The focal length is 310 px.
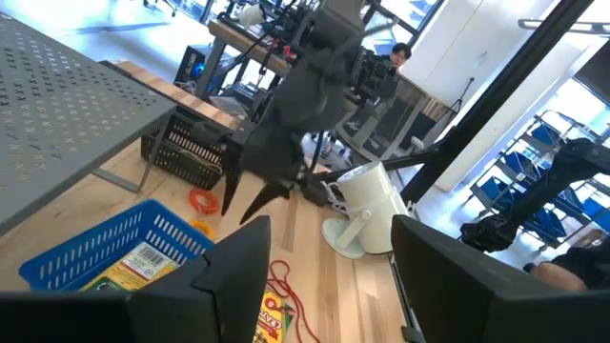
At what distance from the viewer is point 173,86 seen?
785 millimetres

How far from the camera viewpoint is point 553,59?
3.706 metres

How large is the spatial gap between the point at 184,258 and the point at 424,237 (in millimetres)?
358

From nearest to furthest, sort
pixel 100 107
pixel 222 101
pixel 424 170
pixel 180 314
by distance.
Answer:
1. pixel 180 314
2. pixel 100 107
3. pixel 424 170
4. pixel 222 101

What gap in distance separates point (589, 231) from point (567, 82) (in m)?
2.127

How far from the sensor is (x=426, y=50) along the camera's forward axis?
379.9 centimetres

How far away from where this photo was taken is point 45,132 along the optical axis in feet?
0.798

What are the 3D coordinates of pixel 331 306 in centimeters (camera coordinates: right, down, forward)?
(3.8, 20.4, 47.6)

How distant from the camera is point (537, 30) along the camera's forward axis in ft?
1.832

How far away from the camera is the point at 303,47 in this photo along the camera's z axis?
338 mm

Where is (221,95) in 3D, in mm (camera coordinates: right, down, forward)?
(-662, -610, 2391)

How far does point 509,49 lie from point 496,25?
0.343 m

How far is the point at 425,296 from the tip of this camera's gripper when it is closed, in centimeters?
3.7

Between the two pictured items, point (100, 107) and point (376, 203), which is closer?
point (100, 107)

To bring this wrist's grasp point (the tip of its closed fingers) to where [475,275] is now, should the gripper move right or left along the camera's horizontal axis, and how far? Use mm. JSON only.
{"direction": "right", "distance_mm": 25}

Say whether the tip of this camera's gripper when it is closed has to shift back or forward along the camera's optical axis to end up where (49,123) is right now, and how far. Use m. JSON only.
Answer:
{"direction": "forward", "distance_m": 0.145}

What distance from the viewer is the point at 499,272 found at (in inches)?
2.57

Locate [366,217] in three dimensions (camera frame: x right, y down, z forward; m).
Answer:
(0.105, 0.076, 0.544)

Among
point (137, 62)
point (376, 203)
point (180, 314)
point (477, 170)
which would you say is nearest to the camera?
point (180, 314)

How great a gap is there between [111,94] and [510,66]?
661mm

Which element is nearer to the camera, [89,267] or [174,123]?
[89,267]

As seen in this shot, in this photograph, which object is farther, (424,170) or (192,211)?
(424,170)

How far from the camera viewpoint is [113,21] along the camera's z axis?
3.085 m

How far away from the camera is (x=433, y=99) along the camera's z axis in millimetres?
4041

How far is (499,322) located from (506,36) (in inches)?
182.31

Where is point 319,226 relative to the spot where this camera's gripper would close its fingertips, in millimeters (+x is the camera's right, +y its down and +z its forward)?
(17, 89, 533)
